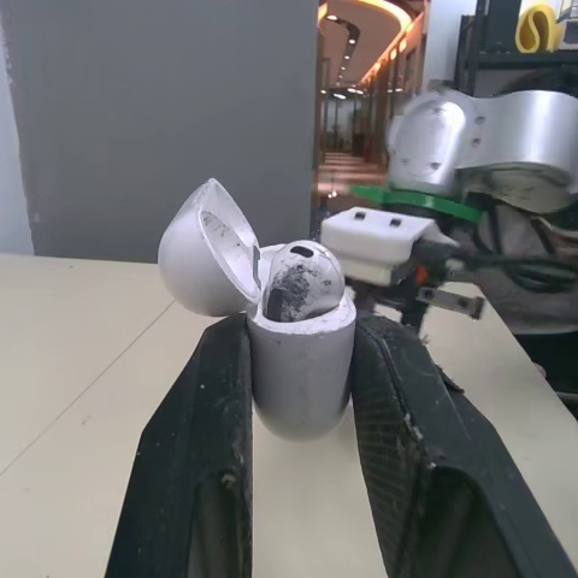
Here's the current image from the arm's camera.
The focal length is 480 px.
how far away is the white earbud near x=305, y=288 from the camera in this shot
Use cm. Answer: The z-distance from the camera to the white earbud near x=305, y=288 is 8.3 centimeters.
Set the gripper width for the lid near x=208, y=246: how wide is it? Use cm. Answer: From the image, the width of the lid near x=208, y=246 is estimated at 2.1 centimeters.
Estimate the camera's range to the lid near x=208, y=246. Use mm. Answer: The distance from the camera to the lid near x=208, y=246 is 83 millimeters.
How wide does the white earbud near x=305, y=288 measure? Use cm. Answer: The width across the white earbud near x=305, y=288 works out to 1.3 centimeters.
